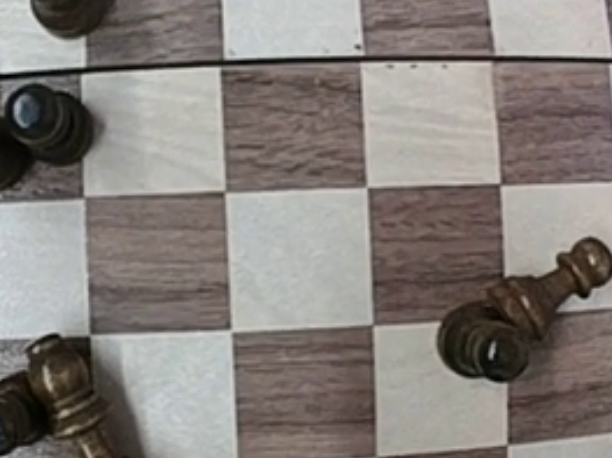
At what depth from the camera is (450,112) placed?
0.576 feet

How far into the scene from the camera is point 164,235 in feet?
0.553

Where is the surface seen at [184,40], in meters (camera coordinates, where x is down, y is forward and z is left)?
(-0.041, 0.170, 0.026)

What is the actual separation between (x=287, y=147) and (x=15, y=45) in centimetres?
6.5

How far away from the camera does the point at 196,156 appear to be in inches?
6.69

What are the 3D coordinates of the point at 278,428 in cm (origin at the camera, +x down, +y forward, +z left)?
(4.3, 17.0, 0.6)

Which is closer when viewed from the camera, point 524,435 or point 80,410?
point 80,410

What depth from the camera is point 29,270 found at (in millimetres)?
166

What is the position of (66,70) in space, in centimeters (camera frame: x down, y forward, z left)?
(-3.5, 16.8, 5.2)

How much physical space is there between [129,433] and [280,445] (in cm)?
3.3

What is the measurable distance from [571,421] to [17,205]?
5.31 inches

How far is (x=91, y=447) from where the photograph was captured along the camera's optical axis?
0.507 ft

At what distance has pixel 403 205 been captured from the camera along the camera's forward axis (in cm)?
17.4

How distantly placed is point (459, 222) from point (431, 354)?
0.030m

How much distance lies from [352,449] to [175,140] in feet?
0.255

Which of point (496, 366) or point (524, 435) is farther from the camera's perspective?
point (524, 435)

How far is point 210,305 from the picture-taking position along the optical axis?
16.9 cm

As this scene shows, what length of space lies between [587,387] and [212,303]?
0.291 ft

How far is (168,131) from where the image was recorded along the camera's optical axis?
0.169 metres

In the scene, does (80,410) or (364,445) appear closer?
(80,410)

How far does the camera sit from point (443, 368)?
0.174 meters
